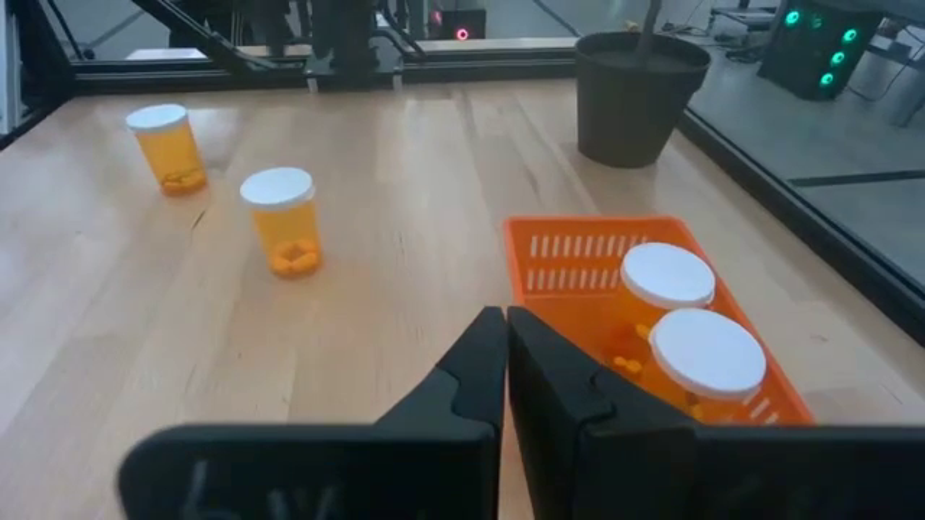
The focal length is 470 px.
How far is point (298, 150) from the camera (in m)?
0.466
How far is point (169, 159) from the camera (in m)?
0.386
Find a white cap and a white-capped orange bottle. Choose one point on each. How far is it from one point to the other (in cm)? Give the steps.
White cap: at (708, 353), depth ≈ 20.2 cm
White-capped orange bottle: at (278, 189), depth ≈ 30.1 cm
Gap across the image ≈ 24.1 cm
Depth gap = 30.1 - 20.2 = 9.9 cm
Total distance = sqrt(gap across the image^2 + depth gap^2) = sqrt(24.1^2 + 9.9^2) = 26.1 cm
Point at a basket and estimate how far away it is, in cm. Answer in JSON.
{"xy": [567, 250], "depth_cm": 30.4}
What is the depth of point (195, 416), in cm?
24.4
